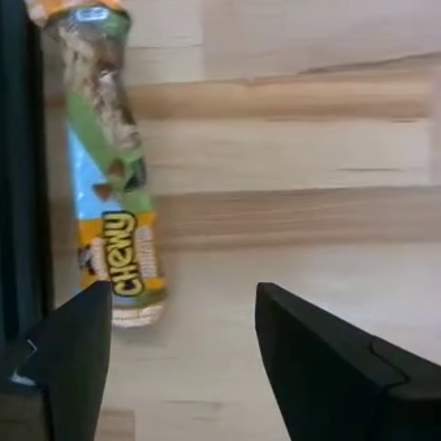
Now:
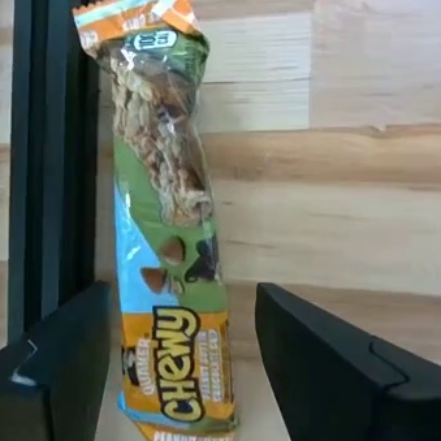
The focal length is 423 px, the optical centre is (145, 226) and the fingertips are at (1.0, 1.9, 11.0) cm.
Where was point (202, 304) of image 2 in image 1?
[138, 207]
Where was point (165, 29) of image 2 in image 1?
[98, 5]
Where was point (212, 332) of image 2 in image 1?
[146, 227]
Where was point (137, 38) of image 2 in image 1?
[78, 12]
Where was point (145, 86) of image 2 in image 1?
[87, 48]
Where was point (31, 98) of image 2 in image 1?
out of view
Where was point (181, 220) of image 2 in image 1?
[119, 147]
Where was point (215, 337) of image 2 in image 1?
[148, 231]
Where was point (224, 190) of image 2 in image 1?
[144, 127]
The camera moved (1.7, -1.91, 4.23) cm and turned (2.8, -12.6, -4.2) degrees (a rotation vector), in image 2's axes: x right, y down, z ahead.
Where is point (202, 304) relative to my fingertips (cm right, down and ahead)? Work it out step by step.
In image 1: (138, 207)
Lens distortion: small
Without the rotation = (138, 207) rotated by (-2.8, 12.6, 4.2) degrees = (233, 231)
Parallax in y = 231 − 304 = -73 px
Pixels from centre = 231 − 226 = 5 px
Depth = (focal length × move down − pixels from centre × move ahead) / parallax = (423 × (-1.91) − 5 × 4.23) / (-73) = (-807.93 − 21.15) / (-73) = -829.08 / (-73) = 11.4 cm
Right of the camera = (x − centre x) × depth / focal length = (202 − 145) × 11.4 / 423 = 1.5 cm
Down from the camera = (y − centre y) × depth / focal length = (304 − 226) × 11.4 / 423 = 2.1 cm
From the fingertips = (right, down, depth) − fingertips = (1.5, 2.1, 11.4) − (1.0, 1.9, 11.0) = (0.5, 0.2, 0.4) cm
Between the fingers? yes
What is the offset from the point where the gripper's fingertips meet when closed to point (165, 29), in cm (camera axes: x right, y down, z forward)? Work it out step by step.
In image 1: (98, 5)
Lens distortion: small
Without the rotation = (98, 5) rotated by (-2.8, 12.6, 4.2) degrees = (207, 31)
Parallax in x = 207 − 165 = 42 px
Pixels from centre = 207 − 145 = 62 px
Depth = (focal length × move right − pixels from centre × move ahead) / parallax = (423 × 1.7 − 62 × 4.23) / 42 = (719.1 − 262.26) / 42 = 456.84 / 42 = 10.9 cm
Right of the camera = (x − centre x) × depth / focal length = (165 − 145) × 10.9 / 423 = 0.5 cm
Down from the camera = (y − centre y) × depth / focal length = (29 − 226) × 10.9 / 423 = -5.1 cm
From the fingertips = (right, down, depth) − fingertips = (0.5, -5.1, 10.9) − (1.0, 1.9, 11.0) = (-0.5, -7.0, -0.1) cm
Between the fingers? no
